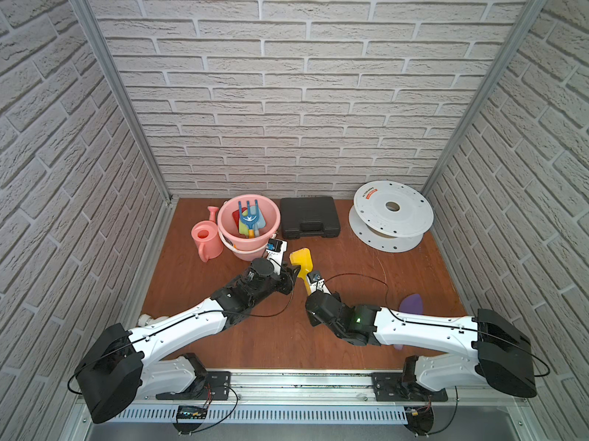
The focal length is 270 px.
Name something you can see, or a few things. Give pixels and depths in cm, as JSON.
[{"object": "pink watering can", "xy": [210, 245], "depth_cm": 94.5}, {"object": "red shovel wooden handle", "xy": [236, 218], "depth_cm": 100.0}, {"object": "green trowel wooden handle", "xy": [243, 228], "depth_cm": 100.0}, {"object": "blue rake yellow handle", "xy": [250, 222], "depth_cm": 99.1}, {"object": "aluminium front rail frame", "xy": [301, 405], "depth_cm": 72.3}, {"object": "white empty filament spool", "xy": [392, 217], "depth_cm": 103.8}]
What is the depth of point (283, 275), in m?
0.693
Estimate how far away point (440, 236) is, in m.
1.140
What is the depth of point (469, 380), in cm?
51.9
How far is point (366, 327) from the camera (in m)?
0.563
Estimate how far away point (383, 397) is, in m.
0.742
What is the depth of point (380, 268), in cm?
100.4
